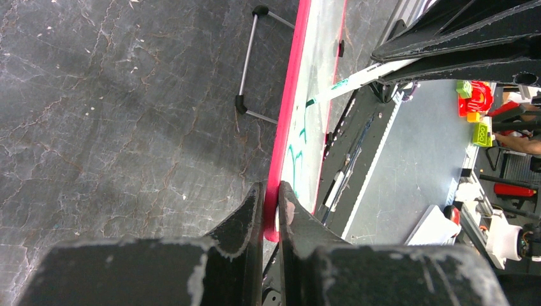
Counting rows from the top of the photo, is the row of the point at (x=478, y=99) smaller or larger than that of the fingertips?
smaller
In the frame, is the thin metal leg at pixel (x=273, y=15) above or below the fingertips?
above
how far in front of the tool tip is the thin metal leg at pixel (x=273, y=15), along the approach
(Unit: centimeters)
33.0 centimeters
